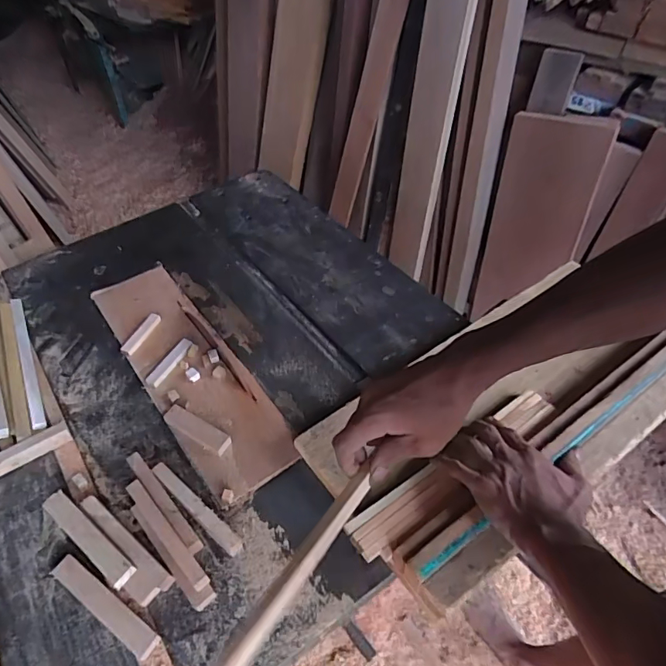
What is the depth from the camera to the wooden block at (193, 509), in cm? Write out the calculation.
Edge pixels: (154, 466), (240, 551)
Actual size parallel to the image plane ≈ 13.9 cm
Apparent size = √((240 − 154)² + (551 − 466)²) = 121 px
Focal length ≈ 480 px
Distance from the camera = focal length × actual size / apparent size = 480 × 13.9 / 121 = 55.1 cm
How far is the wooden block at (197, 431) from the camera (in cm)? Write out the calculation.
Edge pixels: (165, 413), (228, 450)
Actual size parallel to the image plane ≈ 9.4 cm
Apparent size = √((228 − 165)² + (450 − 413)²) = 73 px
Distance from the camera = focal length × actual size / apparent size = 480 × 9.4 / 73 = 61.8 cm
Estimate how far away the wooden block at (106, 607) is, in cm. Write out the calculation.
Edge pixels: (60, 561), (151, 652)
Actual size parallel to the image plane ≈ 13.2 cm
Apparent size = √((151 − 60)² + (652 − 561)²) = 129 px
Distance from the camera = focal length × actual size / apparent size = 480 × 13.2 / 129 = 49.1 cm
